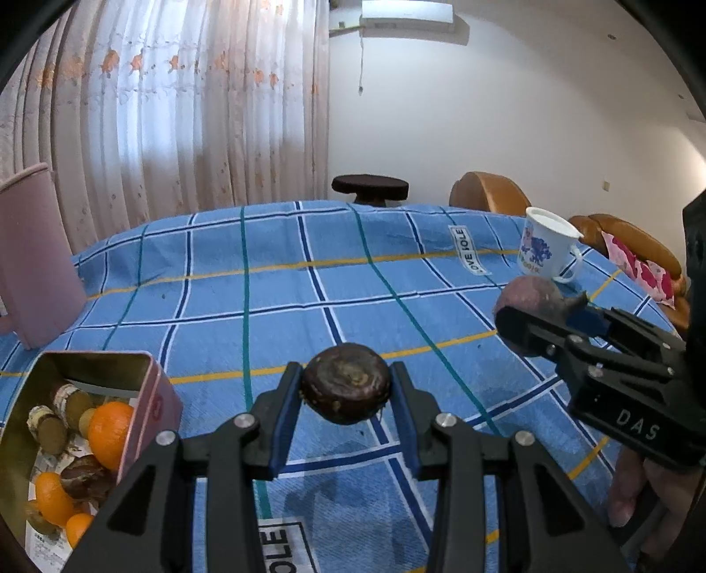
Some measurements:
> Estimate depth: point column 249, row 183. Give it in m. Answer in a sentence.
Along the camera's viewing axis, point column 249, row 183 is 1.397 m out.
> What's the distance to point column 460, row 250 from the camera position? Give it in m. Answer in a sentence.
Point column 460, row 250 appears at a camera distance of 0.369 m.
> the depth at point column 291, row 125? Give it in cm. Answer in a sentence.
Point column 291, row 125 appears at a camera distance of 164.8 cm.
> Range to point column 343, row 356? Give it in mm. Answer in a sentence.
Point column 343, row 356 is at a depth of 113 mm.
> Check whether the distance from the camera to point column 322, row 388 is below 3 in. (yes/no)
no
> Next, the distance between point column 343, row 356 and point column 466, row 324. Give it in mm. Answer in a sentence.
Going straight from point column 343, row 356 to point column 466, row 324 covers 182 mm.
